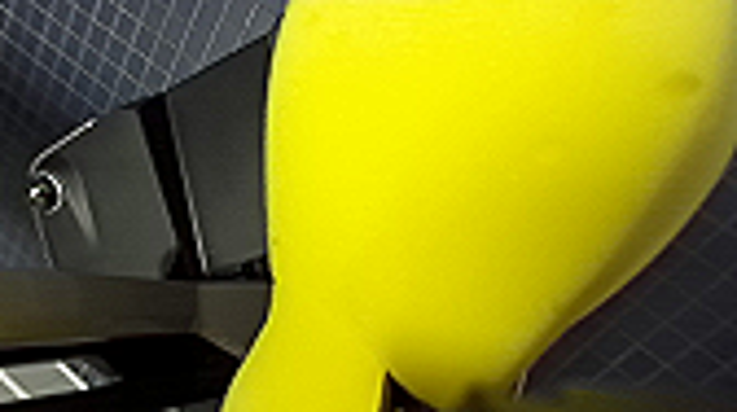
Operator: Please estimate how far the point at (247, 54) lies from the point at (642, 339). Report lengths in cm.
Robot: 70.2 centimeters.
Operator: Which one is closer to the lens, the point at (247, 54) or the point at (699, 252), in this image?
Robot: The point at (247, 54).
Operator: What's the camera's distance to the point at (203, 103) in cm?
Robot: 45.5 centimeters.
